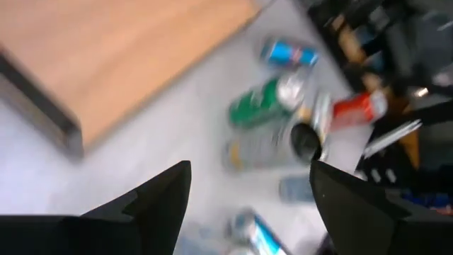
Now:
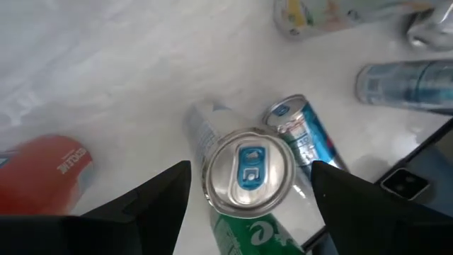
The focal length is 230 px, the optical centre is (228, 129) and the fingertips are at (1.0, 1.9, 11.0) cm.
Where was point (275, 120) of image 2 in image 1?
[237, 229]
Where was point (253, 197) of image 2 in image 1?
out of view
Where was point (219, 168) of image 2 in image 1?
out of view
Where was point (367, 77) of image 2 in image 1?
[285, 187]
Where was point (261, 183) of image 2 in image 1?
out of view
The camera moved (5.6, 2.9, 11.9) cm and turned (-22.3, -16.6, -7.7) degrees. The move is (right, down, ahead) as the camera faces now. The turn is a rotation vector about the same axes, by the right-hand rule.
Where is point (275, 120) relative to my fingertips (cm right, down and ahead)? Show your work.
Same point in image 1: (237, 229)
Lens distortion: small
With the camera's turn undone = (237, 229) rotated by (22.3, 16.6, 7.7) degrees = (296, 140)
Parallax in x = 296 - 275 = 21 px
Pixels from centre = 296 - 228 = 68 px
Depth = (focal length · move right - pixels from centre · move ahead) / parallax = (230 · 5.6 - 68 · 11.9) / 21 = (1288 - 809.2) / 21 = 478.8 / 21 = 22.8 cm
Right of the camera = (x - centre x) · depth / focal length = (275 - 228) · 22.8 / 230 = 4.7 cm
Down from the camera = (y - centre y) · depth / focal length = (120 - 129) · 22.8 / 230 = -0.9 cm
From the fingertips = (right, down, depth) - fingertips = (4.7, -0.9, 22.8) - (1.0, 1.9, 11.0) = (3.7, -2.8, 11.8) cm
If I closed now, would that point be between the fingertips? no
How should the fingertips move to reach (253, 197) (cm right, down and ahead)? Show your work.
Same point in image 1: out of view, so can't triangulate
Depth by eye ≈ 13.4 cm
Right of the camera = (x - centre x) · depth / focal length = (253 - 228) · 13.4 / 230 = 1.5 cm
Down from the camera = (y - centre y) · depth / focal length = (197 - 129) · 13.4 / 230 = 4.0 cm
From the fingertips = (right, down, depth) - fingertips = (1.5, 4.0, 13.4) - (1.0, 1.9, 11.0) = (0.5, 2.1, 2.4) cm
If I closed now, would that point be between the fingertips? no
